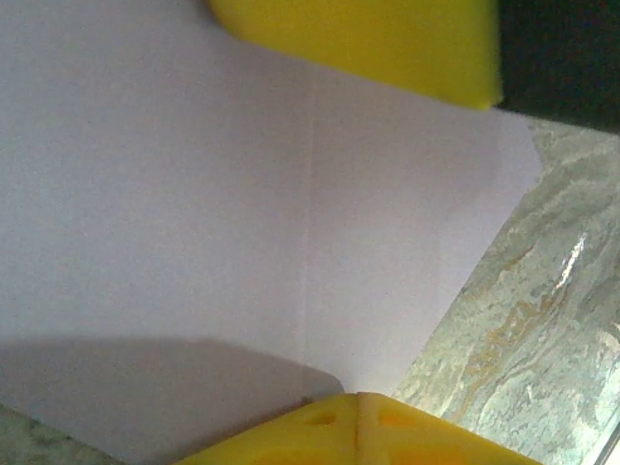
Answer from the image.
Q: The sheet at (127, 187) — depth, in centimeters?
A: 6.4 centimeters.
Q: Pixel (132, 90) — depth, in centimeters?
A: 6.2 centimeters.
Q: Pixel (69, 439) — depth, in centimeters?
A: 6.5 centimeters.
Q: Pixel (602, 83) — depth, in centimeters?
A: 3.8 centimeters.
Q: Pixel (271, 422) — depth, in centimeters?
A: 7.9 centimeters.
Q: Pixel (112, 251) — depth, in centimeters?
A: 6.4 centimeters.
